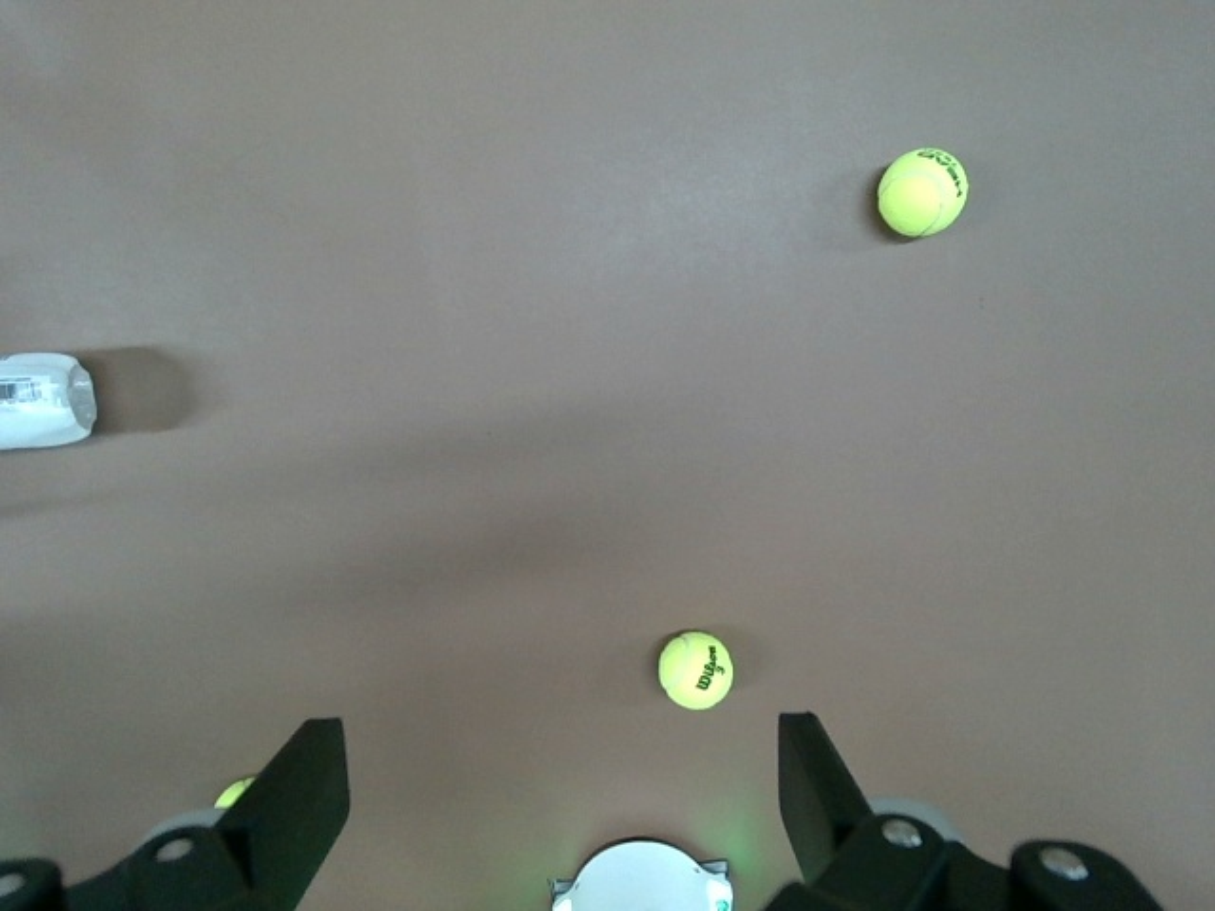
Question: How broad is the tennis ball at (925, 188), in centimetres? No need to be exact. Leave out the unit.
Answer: 7

